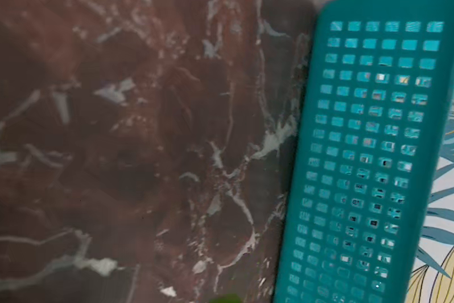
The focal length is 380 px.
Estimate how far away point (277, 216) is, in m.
0.317
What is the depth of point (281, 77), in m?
0.259
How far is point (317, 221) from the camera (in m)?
0.310
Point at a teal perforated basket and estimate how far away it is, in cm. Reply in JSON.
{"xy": [391, 33], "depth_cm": 25.7}
